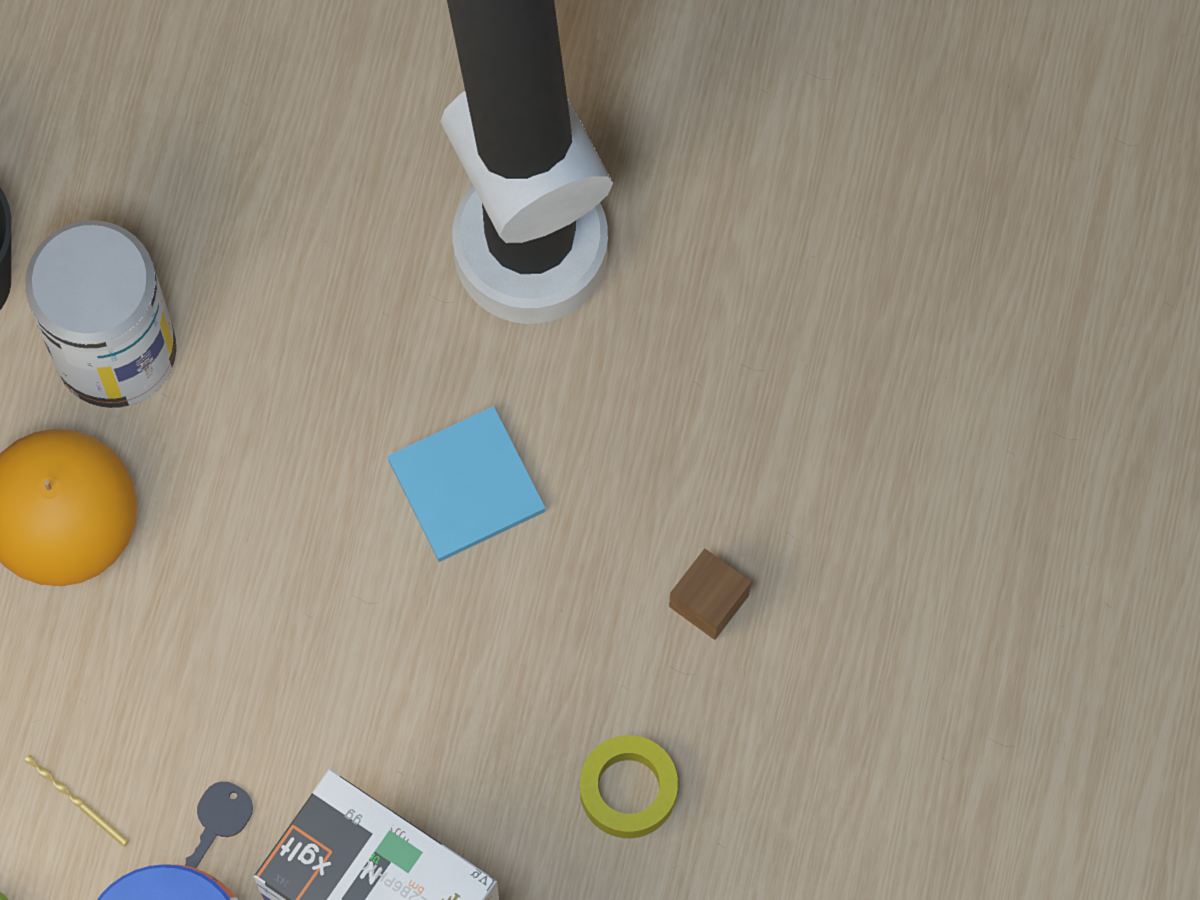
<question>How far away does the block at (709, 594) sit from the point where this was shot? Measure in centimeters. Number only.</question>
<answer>216</answer>
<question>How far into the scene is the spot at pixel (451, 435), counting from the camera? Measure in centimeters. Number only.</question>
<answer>221</answer>
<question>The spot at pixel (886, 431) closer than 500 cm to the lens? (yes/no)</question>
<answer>Yes</answer>
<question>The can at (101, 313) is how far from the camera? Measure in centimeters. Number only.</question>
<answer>211</answer>
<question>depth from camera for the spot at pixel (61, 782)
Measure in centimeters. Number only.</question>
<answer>216</answer>
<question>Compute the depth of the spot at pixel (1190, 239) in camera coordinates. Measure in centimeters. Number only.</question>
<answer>225</answer>
